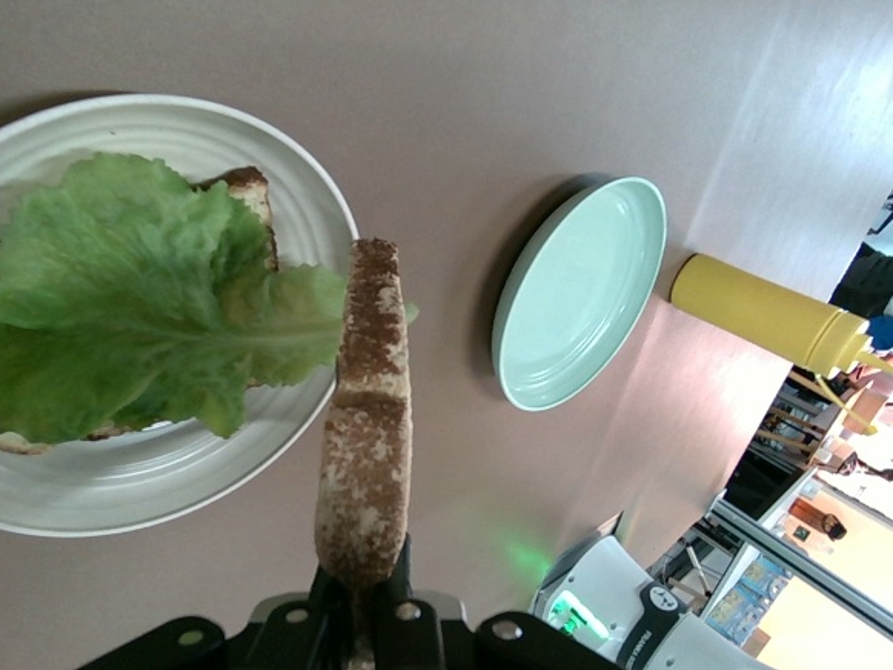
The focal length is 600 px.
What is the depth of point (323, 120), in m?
0.28
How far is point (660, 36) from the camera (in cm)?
41.0
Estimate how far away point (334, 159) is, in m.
0.29
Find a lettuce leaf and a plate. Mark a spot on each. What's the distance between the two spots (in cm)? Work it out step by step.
Lettuce leaf: pixel (132, 309), depth ≈ 22.7 cm
Plate: pixel (577, 289), depth ≈ 48.7 cm
Difference in the image plane ≈ 24.7 cm
Depth difference = 48.7 - 22.7 = 26.0 cm
Distance = √(difference in the image plane² + depth difference²) = √(24.7² + 26.0²) = 35.9 cm
